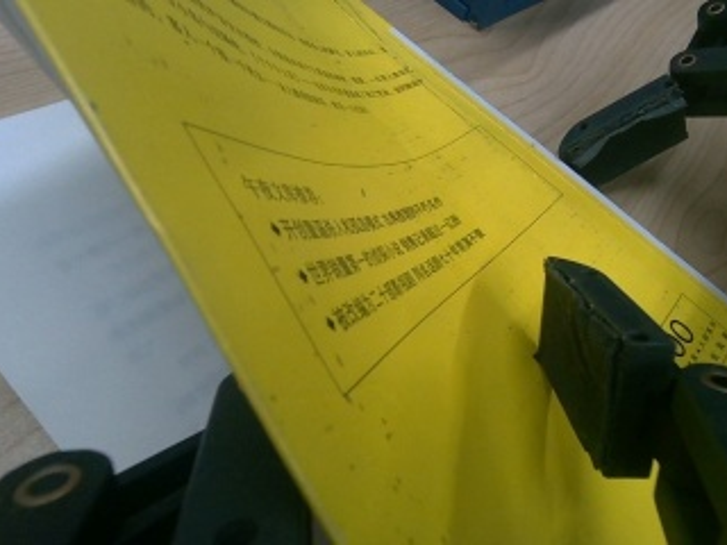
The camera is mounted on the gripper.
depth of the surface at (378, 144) 13.2 cm
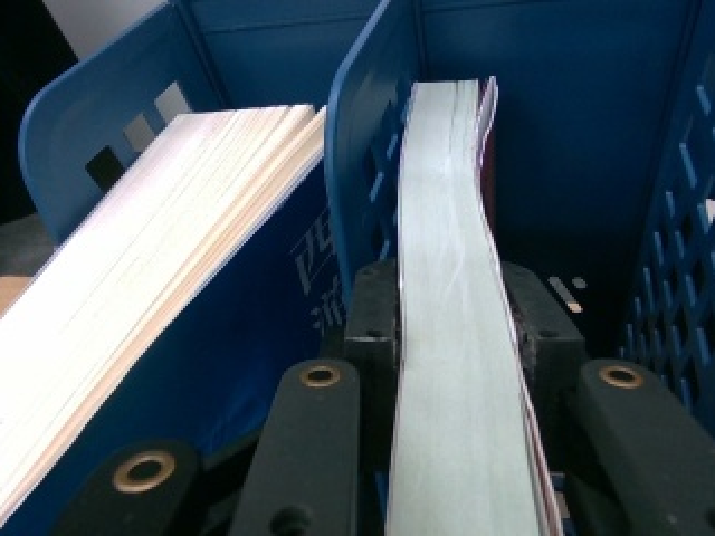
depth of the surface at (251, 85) 18.7 cm
